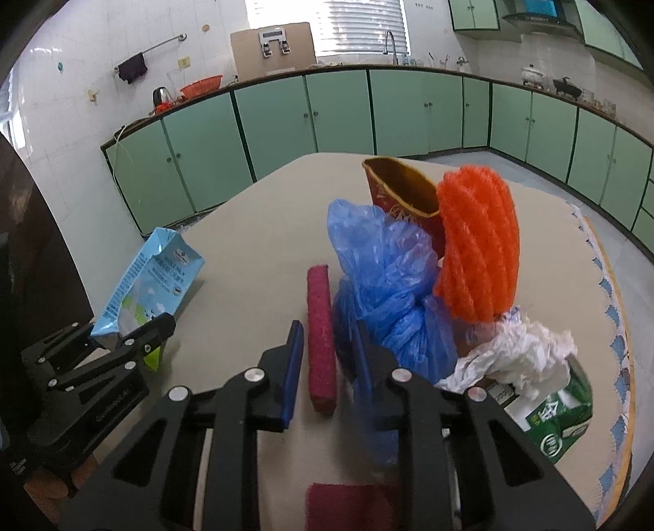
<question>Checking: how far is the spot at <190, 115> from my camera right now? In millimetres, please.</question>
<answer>1073 mm</answer>
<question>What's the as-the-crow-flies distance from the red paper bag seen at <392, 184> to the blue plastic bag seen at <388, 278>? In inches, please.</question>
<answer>3.8 in</answer>
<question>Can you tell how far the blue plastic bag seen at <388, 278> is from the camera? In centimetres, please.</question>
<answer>12.4 cm</answer>
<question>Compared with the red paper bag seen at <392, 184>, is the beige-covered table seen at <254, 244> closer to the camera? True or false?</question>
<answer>false</answer>
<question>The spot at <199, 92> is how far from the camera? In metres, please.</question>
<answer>1.010 m</answer>
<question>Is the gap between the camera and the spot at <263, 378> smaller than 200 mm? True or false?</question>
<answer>true</answer>
